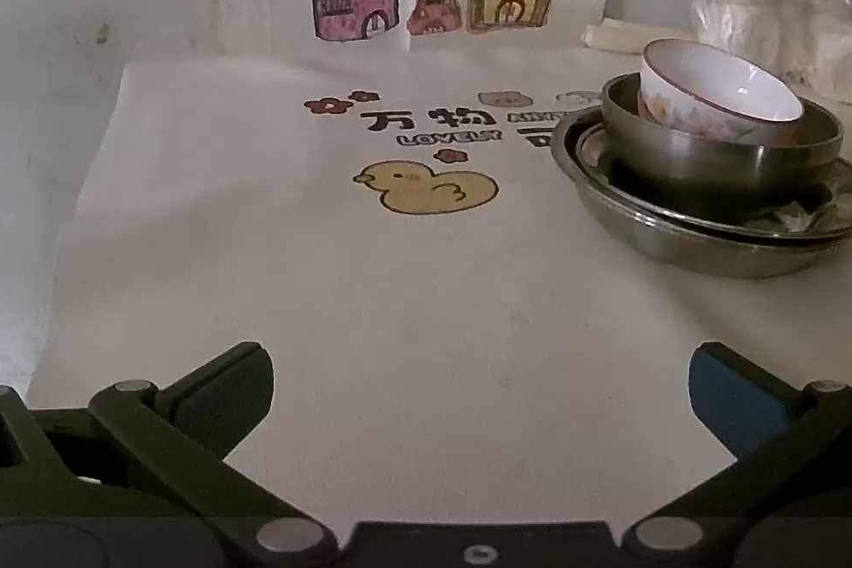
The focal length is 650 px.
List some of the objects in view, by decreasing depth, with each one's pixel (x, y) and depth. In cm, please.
white bowl: [697, 88], 32.1 cm
stainless steel bowl: [664, 157], 27.6 cm
stainless steel bowl: [658, 238], 26.9 cm

